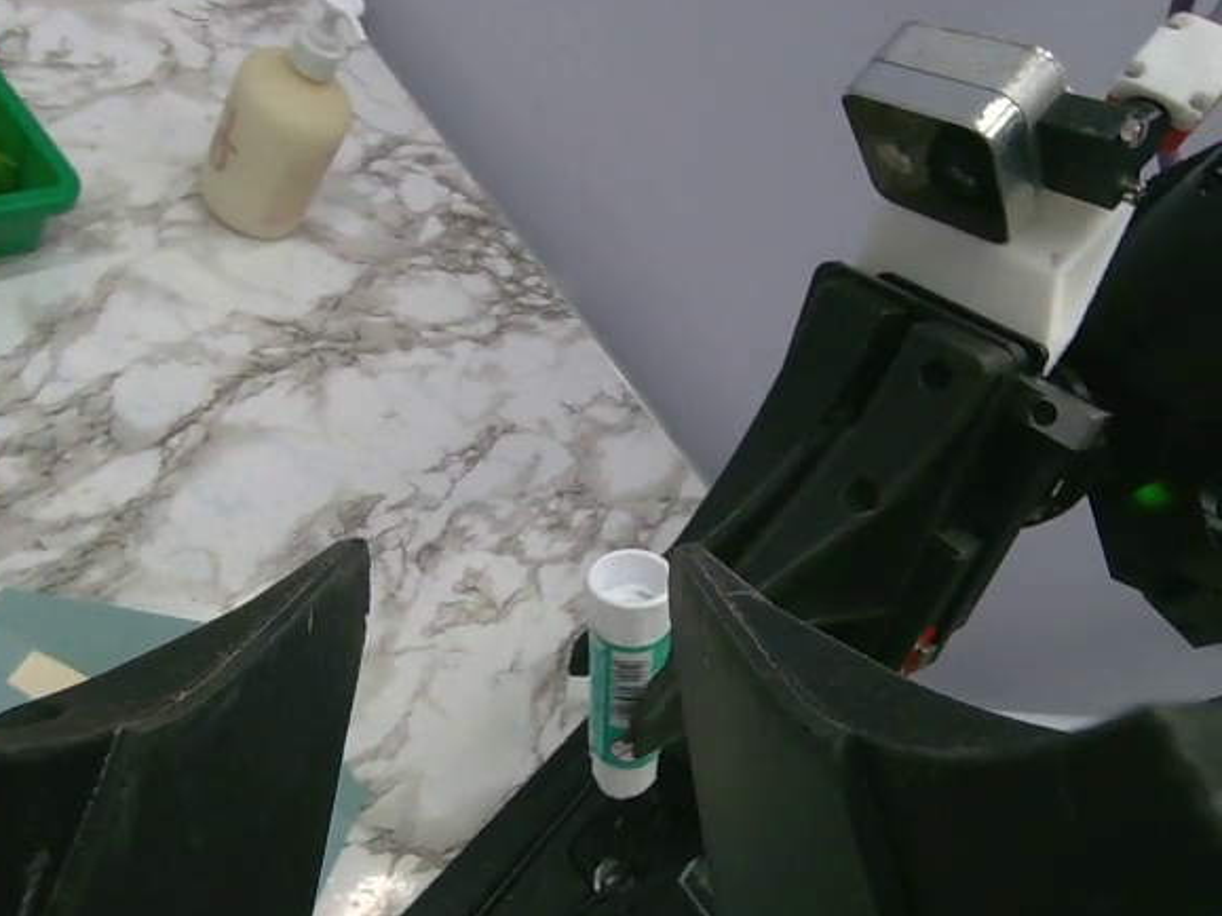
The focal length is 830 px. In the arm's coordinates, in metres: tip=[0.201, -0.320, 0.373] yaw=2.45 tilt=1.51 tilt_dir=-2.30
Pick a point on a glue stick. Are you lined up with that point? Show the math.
Glue stick: pixel (627, 581)
Going straight down, the gripper lands at: (123, 864)
Offset right in the image ≈ 0.039 m
Offset up in the image ≈ 0.015 m
Image right, in the arm's axes = (cos(yaw), sin(yaw)) = (cos(2.45), sin(2.45)) = (-0.770, 0.638)
Image up, in the arm's axes = (-sin(yaw), cos(yaw)) = (-0.638, -0.770)
Move = offset right * image right + offset up * image up = 0.039 * (-0.770, 0.638) + 0.015 * (-0.638, -0.770) = (-0.040, 0.013) m
New position = tip + move = (0.201, -0.320) + (-0.040, 0.013) = (0.161, -0.307) m
Distance to move = sqrt((-0.040)^2 + 0.013^2) = 0.042 m
Lined up (within 0.02 m)? 0.042 >= 0.02, so no
